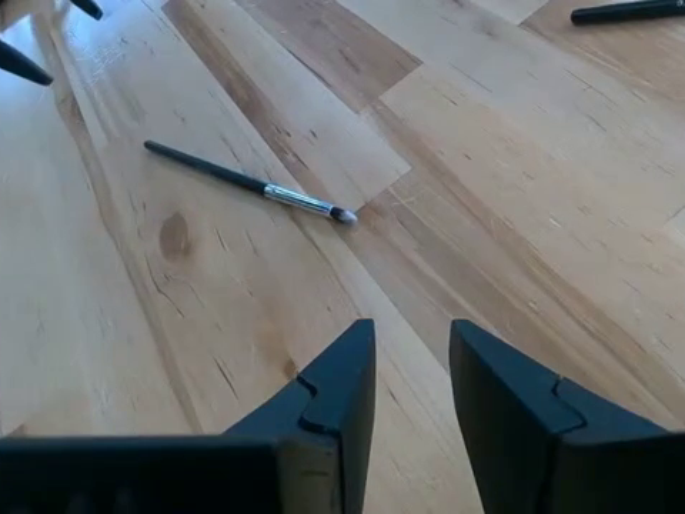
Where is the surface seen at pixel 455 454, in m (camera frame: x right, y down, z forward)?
(0.036, 0.062, 0.143)

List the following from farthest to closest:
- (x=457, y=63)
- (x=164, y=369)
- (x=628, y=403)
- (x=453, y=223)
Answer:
(x=457, y=63) → (x=164, y=369) → (x=453, y=223) → (x=628, y=403)

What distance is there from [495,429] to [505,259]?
0.102 m

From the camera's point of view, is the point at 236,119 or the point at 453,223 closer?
the point at 453,223

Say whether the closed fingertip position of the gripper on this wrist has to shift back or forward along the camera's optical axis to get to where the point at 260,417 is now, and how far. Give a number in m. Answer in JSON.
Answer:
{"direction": "back", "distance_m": 0.046}

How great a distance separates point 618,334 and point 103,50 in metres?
0.397

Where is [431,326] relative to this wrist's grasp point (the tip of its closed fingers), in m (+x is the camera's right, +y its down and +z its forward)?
(0.014, 0.006, 0.057)

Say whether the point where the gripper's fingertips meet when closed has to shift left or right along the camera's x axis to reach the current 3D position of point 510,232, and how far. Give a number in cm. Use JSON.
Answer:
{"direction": "right", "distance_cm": 4.5}

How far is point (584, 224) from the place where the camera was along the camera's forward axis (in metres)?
0.161

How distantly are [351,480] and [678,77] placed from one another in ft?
0.654

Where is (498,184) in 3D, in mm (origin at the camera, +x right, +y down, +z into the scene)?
(63, -29, 182)

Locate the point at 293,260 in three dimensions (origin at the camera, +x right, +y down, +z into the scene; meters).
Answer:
(-0.021, 0.002, 0.203)

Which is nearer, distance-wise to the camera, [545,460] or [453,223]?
[545,460]

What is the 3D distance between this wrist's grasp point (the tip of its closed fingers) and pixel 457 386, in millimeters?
16

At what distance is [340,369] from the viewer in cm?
7.7

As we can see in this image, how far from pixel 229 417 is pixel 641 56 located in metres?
0.223

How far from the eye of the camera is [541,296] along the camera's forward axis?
15.5 centimetres

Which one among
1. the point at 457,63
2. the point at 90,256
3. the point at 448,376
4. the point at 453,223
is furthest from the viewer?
the point at 90,256

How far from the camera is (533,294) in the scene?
15.7cm

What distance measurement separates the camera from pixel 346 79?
24.6 cm

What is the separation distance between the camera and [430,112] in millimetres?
214

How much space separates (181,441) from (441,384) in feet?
0.430

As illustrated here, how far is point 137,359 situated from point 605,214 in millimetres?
201

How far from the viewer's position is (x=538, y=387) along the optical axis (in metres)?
0.069

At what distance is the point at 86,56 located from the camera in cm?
37.1

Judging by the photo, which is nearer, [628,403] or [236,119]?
[628,403]

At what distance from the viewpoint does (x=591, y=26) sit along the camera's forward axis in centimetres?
20.2
